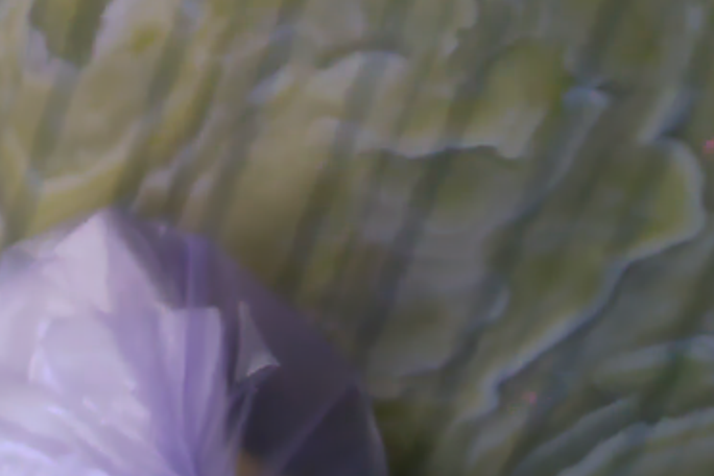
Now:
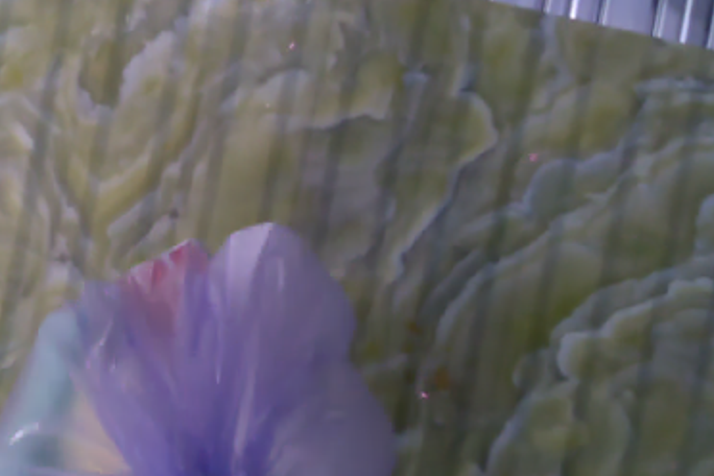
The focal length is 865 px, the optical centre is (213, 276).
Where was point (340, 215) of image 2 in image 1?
[410, 301]
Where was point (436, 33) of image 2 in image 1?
[643, 26]
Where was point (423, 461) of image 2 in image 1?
out of view
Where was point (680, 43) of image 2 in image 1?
out of view
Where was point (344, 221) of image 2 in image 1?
[414, 311]
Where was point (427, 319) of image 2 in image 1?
out of view
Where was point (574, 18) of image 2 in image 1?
out of view
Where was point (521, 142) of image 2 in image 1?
out of view
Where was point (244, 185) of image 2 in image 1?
[266, 224]
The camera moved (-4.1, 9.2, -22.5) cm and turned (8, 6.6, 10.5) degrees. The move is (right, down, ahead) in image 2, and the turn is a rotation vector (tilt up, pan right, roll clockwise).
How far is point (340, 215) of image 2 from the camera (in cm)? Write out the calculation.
Match in image 1: (410, 301)
Lens distortion: small
Corrected for the turn = (410, 301) rotated by (-8, -6.6, -10.5) degrees = (322, 394)
Parallax in y = 394 - 215 = 179 px
Pixels from centre = 394 - 276 = 118 px
Depth = (focal length * move down - pixels from centre * move ahead) / parallax = (865 * 9.2 - 118 * (-22.5)) / 179 = (7958 - (-2655)) / 179 = 10613 / 179 = 59.3 cm
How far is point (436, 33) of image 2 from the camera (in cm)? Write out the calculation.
Match in image 1: (643, 26)
Lens distortion: small
Corrected for the turn = (643, 26) rotated by (-8, -6.6, -10.5) degrees = (476, 101)
Parallax in y = 101 - 33 = 68 px
Pixels from centre = 101 - 276 = -175 px
Depth = (focal length * move down - pixels from centre * move ahead) / parallax = (865 * 9.2 - (-175) * (-22.5)) / 68 = (7958 - 3937.5) / 68 = 4020.5 / 68 = 59.1 cm
